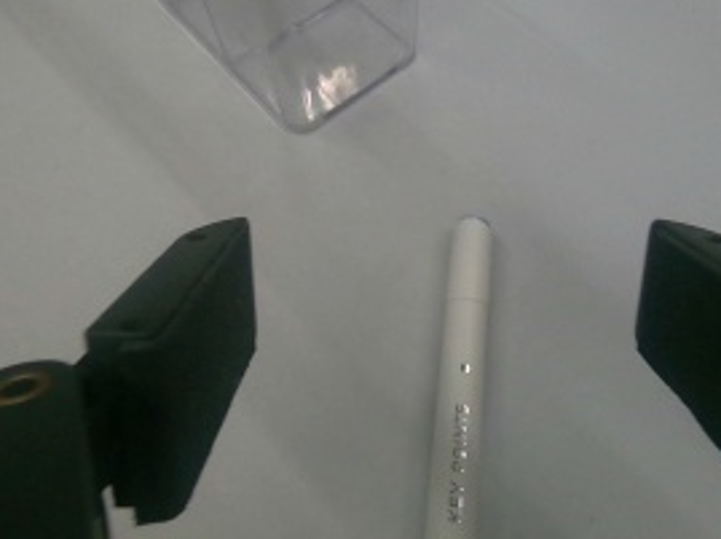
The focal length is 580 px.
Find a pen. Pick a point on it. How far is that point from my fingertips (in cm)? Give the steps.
Where the fingertips would meet: pixel (428, 250), depth ≈ 11.2 cm
Pen: pixel (465, 379), depth ≈ 15.8 cm
Ahead = object depth - fingertip depth = 15.8 - 11.2 = 4.6 cm
Right of the fingertips ≈ 1.4 cm
Down from the fingertips ≈ 3.8 cm
Total distance = √(ahead² + right² + down²) = √(4.6² + 1.4² + 3.8²) = 6.1 cm
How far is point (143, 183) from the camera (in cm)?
20.0
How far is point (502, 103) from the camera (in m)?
0.217
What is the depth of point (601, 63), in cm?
22.7
